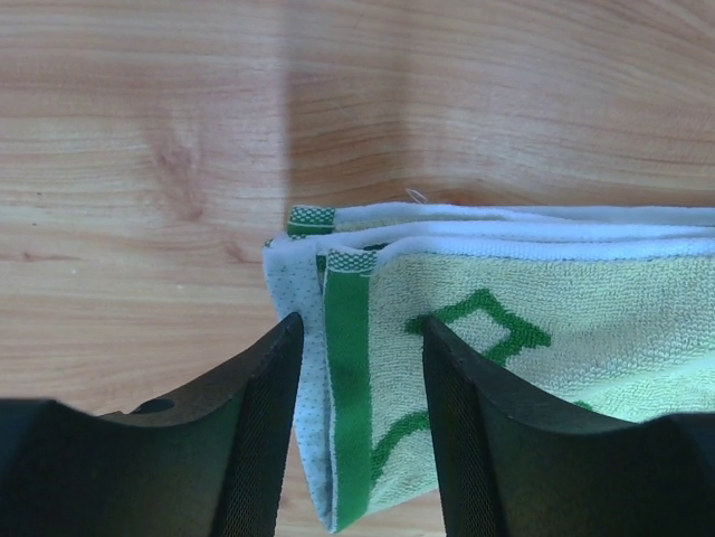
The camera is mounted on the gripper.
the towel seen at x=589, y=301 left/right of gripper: right
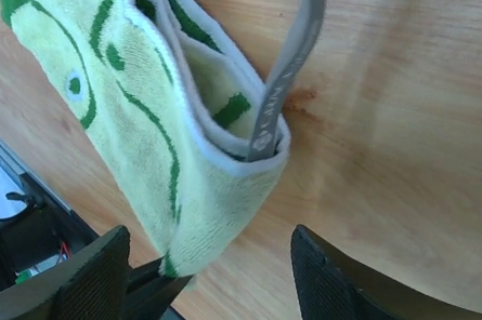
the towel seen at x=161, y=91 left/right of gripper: left
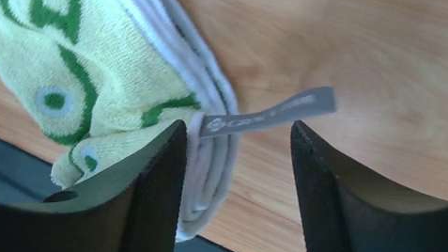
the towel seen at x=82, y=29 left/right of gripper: left
